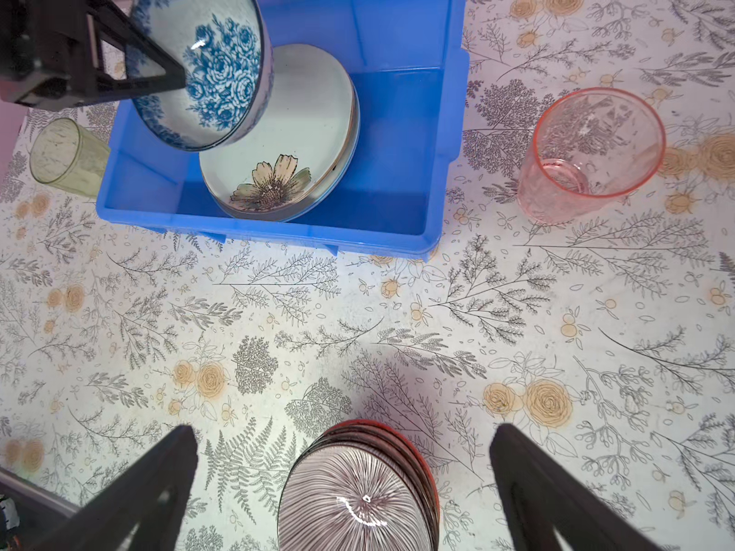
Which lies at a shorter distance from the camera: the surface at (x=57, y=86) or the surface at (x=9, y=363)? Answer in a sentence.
The surface at (x=57, y=86) is nearer.
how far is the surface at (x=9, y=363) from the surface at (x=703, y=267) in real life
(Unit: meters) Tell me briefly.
Around 0.85 m, point to point.
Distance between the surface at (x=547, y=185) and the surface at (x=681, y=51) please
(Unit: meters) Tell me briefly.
Around 0.24 m, point to point.
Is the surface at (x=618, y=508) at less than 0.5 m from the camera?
Yes
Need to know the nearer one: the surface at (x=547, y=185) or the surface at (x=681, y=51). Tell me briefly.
Looks like the surface at (x=547, y=185).
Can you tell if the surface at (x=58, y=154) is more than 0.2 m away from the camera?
Yes
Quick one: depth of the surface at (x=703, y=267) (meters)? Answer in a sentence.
Its depth is about 0.30 m.
